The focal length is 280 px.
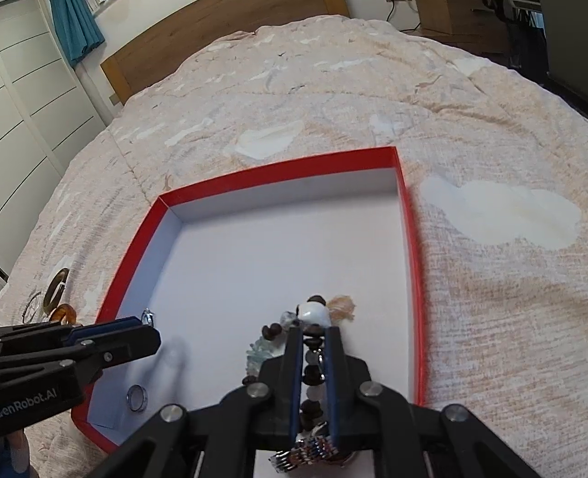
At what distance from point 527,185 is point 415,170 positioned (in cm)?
8.8

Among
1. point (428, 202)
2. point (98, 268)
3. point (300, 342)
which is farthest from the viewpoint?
point (98, 268)

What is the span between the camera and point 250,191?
0.703ft

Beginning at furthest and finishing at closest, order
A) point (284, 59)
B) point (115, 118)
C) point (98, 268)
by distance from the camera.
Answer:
point (115, 118) → point (284, 59) → point (98, 268)

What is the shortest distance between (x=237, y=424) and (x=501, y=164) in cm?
23.3

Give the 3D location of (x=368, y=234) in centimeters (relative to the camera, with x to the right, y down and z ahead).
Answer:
(4.8, -0.3, 17.5)

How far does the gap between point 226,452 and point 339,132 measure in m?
0.277

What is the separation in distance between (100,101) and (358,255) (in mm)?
2268

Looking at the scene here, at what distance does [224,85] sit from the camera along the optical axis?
2.353ft

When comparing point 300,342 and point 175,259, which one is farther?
point 175,259

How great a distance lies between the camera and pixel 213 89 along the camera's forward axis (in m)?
0.735

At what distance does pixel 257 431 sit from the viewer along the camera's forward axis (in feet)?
0.203

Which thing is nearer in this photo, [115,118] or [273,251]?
[273,251]

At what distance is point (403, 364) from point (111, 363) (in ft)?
0.488

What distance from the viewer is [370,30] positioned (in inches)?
27.57

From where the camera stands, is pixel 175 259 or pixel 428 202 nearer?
pixel 428 202

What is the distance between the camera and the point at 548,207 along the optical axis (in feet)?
0.419

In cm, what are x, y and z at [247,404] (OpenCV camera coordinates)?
(-1.4, 4.6, 6.8)

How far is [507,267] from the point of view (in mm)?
115

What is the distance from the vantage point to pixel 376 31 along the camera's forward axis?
2.254 ft

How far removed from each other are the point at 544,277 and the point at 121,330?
9.09 inches

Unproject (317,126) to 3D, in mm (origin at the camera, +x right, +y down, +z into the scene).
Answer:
(24, -125, 294)

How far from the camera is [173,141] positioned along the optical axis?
48.7 centimetres
